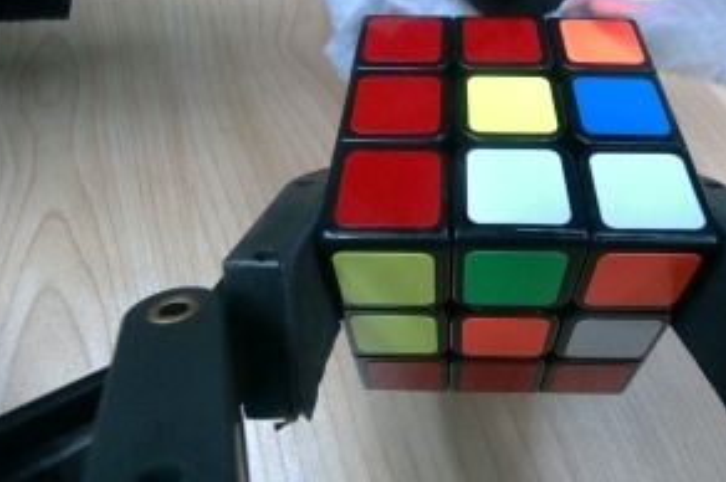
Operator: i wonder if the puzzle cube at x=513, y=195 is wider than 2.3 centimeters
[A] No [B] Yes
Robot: B
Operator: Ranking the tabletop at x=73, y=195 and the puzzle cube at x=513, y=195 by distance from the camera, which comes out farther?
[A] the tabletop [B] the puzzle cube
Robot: A
